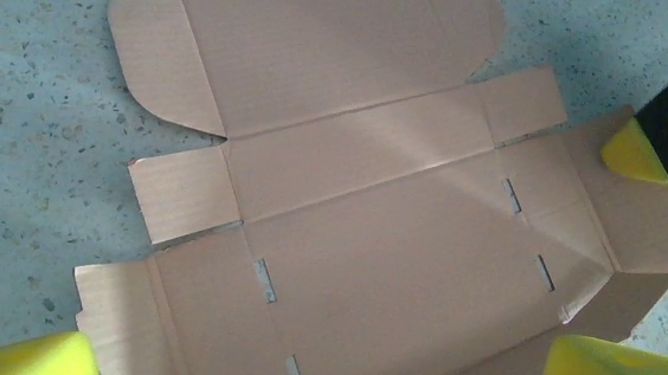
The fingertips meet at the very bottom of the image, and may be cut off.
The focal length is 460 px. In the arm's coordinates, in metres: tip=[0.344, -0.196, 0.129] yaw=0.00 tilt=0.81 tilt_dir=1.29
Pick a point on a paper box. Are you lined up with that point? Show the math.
Paper box: pixel (419, 243)
Going straight down, the gripper lands at: (246, 342)
Error right in the image ≈ 0.085 m
Error up in the image ≈ 0.049 m
Image right, in the arm's axes = (cos(yaw), sin(yaw)) = (cos(0.00), sin(0.00)) = (1.000, 0.000)
Image up, in the arm's axes = (-sin(yaw), cos(yaw)) = (0.000, 1.000)
Move = error right × image right + error up × image up = 0.085 × (1.000, 0.000) + 0.049 × (0.000, 1.000) = (0.085, 0.049) m
Target = tip + move = (0.344, -0.196) + (0.085, 0.049) = (0.429, -0.147) m
Distance to move = √(0.085² + 0.049²) = 0.098 m
Lined up (within 0.02 m)? 0.098 ≥ 0.02, so no
